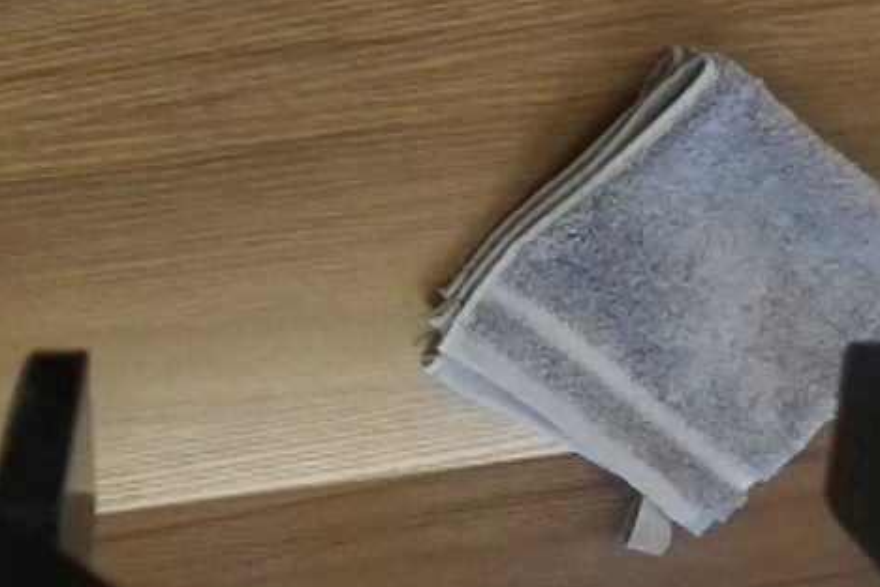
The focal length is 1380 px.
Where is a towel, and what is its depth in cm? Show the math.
Pixel: (709, 281)
Opposite edges: (553, 440), (839, 154)
Size in pixels = √((839 - 553)² + (440 - 154)²) = 404 px
True size ≈ 17.2 cm
Depth = focal length · true size / size in pixels = 1380 · 17.2 / 404 = 58.8 cm
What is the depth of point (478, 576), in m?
0.692
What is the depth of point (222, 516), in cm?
66.7
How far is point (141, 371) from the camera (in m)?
0.623
